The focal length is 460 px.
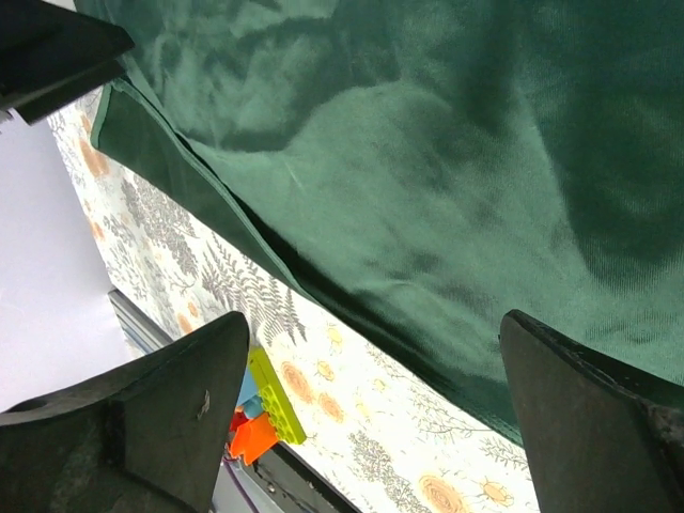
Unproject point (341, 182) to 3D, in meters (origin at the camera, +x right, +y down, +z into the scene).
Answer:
(0.000, -0.038, 0.236)

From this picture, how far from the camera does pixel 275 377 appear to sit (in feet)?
1.339

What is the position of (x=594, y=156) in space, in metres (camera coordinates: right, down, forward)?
(0.080, -0.032, 0.140)

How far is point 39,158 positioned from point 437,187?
0.654 metres

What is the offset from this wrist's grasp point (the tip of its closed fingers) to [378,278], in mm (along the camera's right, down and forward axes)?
(9, -8, 96)

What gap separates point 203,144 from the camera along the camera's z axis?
32.8 centimetres

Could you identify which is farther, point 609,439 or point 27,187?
point 27,187

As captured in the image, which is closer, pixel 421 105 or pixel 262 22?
pixel 421 105

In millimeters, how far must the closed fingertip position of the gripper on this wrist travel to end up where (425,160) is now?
77

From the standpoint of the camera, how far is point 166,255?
48.9 cm

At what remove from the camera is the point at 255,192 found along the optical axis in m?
0.302

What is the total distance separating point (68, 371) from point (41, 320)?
0.110m

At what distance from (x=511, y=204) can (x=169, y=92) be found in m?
0.264

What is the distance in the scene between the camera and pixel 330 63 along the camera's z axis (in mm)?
207

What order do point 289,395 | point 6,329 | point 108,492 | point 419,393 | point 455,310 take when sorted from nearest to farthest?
point 108,492 < point 455,310 < point 419,393 < point 289,395 < point 6,329

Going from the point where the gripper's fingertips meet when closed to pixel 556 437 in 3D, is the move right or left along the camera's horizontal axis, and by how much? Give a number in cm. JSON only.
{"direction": "right", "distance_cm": 3.7}

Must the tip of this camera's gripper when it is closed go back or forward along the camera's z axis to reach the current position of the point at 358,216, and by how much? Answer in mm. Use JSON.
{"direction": "forward", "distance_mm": 88}

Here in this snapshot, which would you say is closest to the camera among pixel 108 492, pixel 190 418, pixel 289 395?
pixel 108 492

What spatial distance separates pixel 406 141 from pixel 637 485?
0.504 ft

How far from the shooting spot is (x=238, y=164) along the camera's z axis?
0.303m

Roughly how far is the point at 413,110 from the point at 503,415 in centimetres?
14.3

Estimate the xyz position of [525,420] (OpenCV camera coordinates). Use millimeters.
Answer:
(49, 44, 120)

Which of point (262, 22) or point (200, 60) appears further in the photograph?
point (200, 60)

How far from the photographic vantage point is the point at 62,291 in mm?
737

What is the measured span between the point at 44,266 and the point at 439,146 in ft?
2.330

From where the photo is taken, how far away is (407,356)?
9.84 inches

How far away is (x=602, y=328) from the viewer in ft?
0.529
